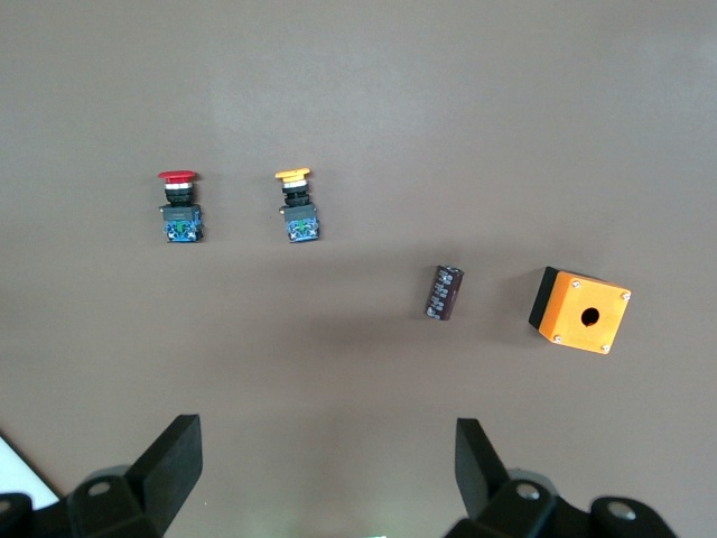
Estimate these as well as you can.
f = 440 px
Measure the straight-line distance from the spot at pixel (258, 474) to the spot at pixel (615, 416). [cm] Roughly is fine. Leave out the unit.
49
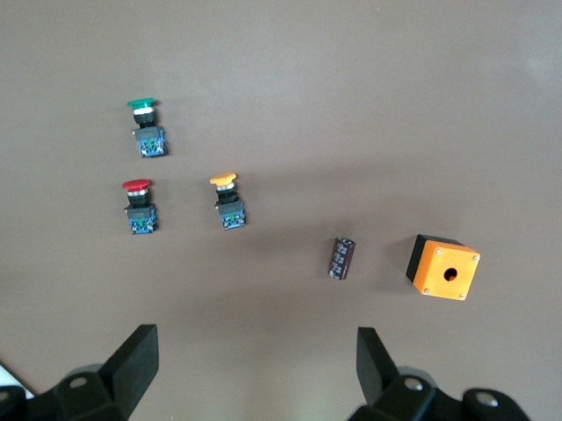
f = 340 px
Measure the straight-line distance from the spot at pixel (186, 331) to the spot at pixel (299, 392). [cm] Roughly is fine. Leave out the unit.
24
